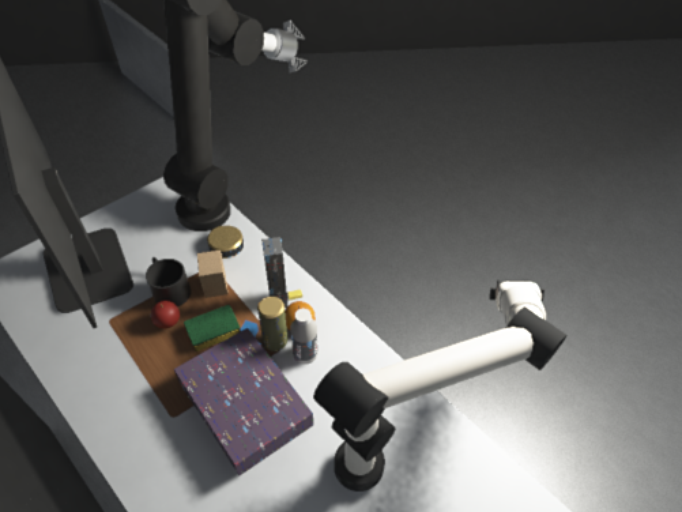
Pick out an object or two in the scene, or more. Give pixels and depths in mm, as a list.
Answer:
- box [275,268]: 1180 mm
- can [226,241]: 1372 mm

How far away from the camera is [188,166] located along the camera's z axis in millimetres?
1325

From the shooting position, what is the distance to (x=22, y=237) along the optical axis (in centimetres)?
240.0

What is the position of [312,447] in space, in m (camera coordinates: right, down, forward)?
(-0.056, 0.370, 1.079)

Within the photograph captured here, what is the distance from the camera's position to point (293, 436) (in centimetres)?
107.7

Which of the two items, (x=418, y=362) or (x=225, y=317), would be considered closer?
(x=418, y=362)

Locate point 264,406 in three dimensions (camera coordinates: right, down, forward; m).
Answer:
(-0.146, 0.288, 1.071)

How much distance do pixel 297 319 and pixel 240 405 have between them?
0.20m

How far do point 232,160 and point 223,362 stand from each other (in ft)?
5.81

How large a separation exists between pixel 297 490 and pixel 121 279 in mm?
643

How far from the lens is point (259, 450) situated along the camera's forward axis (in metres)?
1.02

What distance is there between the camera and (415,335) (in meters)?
2.12

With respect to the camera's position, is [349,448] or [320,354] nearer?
[349,448]

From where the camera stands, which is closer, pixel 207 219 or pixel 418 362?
pixel 418 362

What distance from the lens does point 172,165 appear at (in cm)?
136.0

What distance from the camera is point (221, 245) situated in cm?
136.4

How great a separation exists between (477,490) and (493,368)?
12.69 inches

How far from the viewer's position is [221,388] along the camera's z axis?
1094mm
